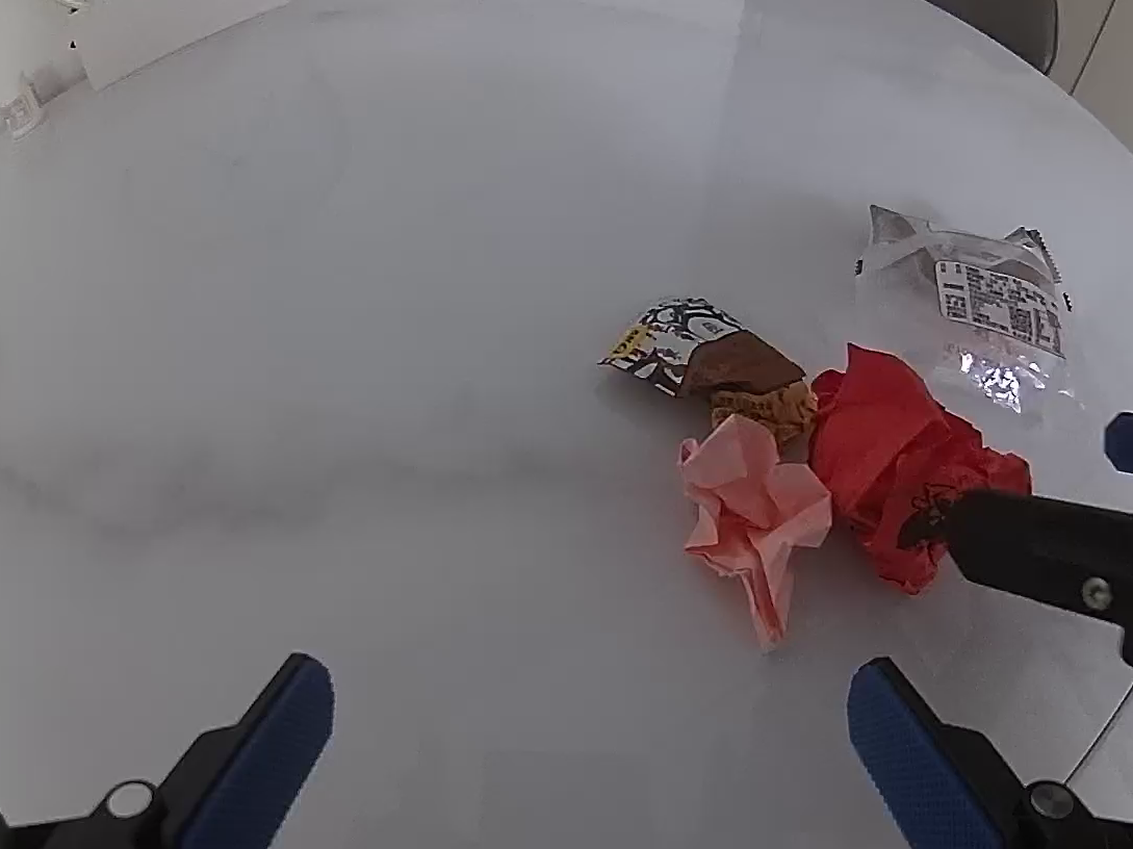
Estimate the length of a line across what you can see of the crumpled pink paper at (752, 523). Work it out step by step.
Real size ≈ 3.8 cm
Edge pixels: (703, 564), (814, 474)
Size in pixels = √((814 - 703)² + (564 - 474)²) = 143 px
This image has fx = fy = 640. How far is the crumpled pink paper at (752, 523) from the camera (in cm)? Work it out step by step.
Depth = focal length · real size / size in pixels = 640 · 3.8 / 143 = 17.0 cm
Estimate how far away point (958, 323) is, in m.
0.182
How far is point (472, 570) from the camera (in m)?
0.174
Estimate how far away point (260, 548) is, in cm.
17.4
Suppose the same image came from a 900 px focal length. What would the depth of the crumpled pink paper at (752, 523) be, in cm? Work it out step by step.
Depth = focal length · real size / size in pixels = 900 · 3.8 / 143 = 23.9 cm
